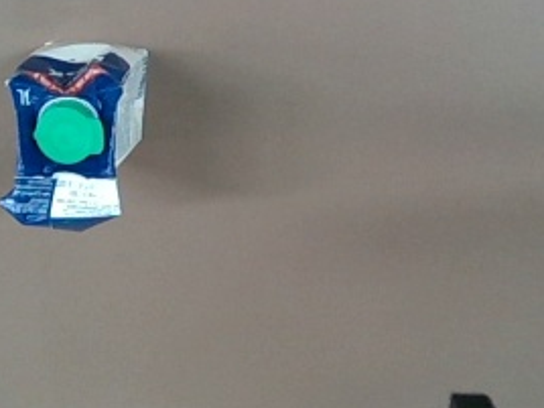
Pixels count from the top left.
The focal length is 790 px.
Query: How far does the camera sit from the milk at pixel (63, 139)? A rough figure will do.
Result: 16 inches
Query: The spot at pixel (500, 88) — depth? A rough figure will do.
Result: 24 inches
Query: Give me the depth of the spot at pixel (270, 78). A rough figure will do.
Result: 23 inches
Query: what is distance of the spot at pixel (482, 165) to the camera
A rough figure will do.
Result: 25 inches
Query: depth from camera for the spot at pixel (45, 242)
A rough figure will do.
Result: 24 inches
